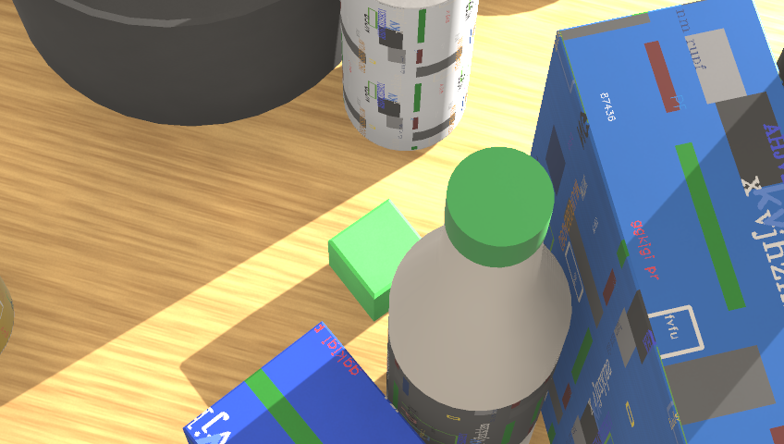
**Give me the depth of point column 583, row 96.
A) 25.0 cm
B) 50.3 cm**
B) 50.3 cm

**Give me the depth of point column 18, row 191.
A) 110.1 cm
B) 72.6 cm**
B) 72.6 cm

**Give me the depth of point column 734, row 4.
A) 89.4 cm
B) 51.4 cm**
B) 51.4 cm

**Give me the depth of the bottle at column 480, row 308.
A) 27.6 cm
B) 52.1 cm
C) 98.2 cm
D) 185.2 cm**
B) 52.1 cm

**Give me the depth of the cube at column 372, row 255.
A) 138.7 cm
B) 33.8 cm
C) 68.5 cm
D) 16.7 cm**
C) 68.5 cm

